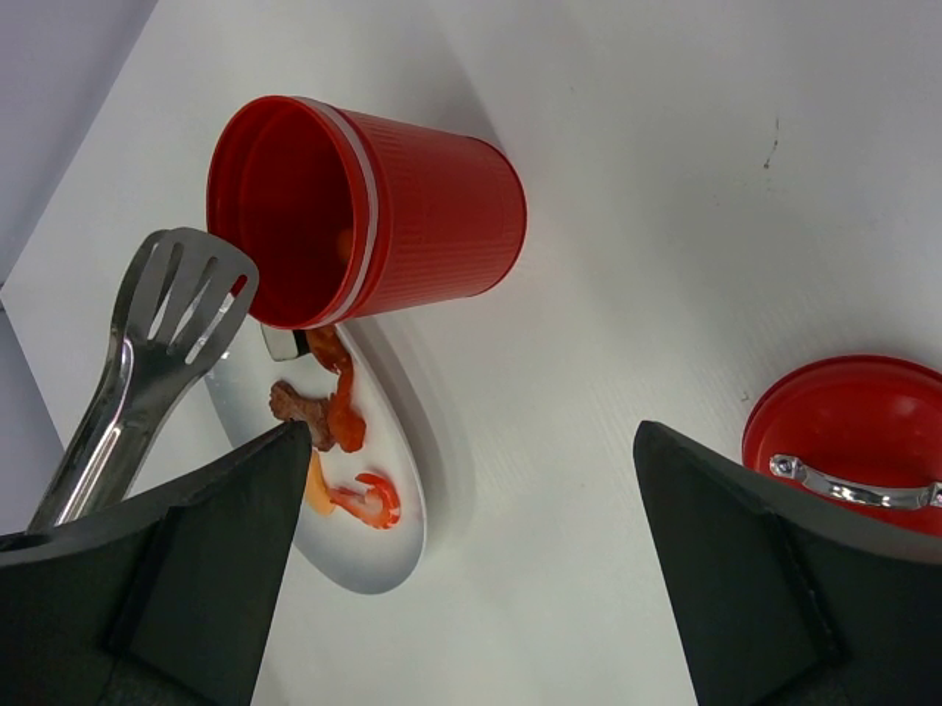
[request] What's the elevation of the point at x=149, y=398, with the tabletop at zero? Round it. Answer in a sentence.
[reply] The point at x=149, y=398 is 19 cm above the tabletop.
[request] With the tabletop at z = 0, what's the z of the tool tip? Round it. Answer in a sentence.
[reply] The tool tip's height over the tabletop is 21 cm.
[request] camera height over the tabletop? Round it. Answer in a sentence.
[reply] The lens's height over the tabletop is 33 cm.
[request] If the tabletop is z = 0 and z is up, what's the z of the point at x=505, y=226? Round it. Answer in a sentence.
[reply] Measured up from the tabletop, the point at x=505, y=226 is at 3 cm.
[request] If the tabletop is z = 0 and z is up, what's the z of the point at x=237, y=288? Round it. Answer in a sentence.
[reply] Measured up from the tabletop, the point at x=237, y=288 is at 15 cm.
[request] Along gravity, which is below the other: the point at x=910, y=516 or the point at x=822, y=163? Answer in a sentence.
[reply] Of the point at x=910, y=516 and the point at x=822, y=163, the point at x=822, y=163 is lower.
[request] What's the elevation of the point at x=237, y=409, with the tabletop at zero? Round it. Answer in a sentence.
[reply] Relative to the tabletop, the height of the point at x=237, y=409 is 2 cm.
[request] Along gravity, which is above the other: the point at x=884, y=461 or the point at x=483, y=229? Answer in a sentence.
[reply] The one that's higher is the point at x=483, y=229.
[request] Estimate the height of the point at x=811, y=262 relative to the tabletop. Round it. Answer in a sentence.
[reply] Measured up from the tabletop, the point at x=811, y=262 is at 0 cm.
